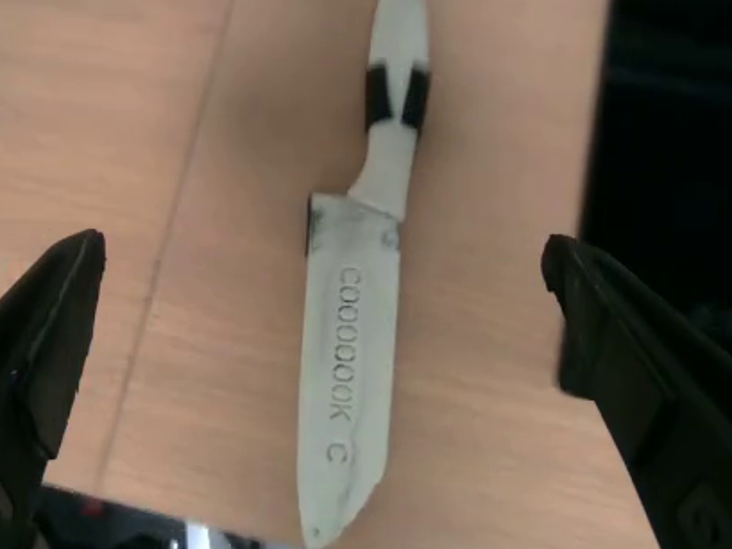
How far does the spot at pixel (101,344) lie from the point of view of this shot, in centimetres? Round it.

Approximately 28 centimetres.

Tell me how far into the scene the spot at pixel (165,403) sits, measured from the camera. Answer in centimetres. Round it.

28 centimetres, roughly.

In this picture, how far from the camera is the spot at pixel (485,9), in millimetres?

Its depth is about 336 millimetres.

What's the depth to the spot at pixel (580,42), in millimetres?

It's roughly 335 millimetres from the lens.

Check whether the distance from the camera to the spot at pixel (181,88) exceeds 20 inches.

No

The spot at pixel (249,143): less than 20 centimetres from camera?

No

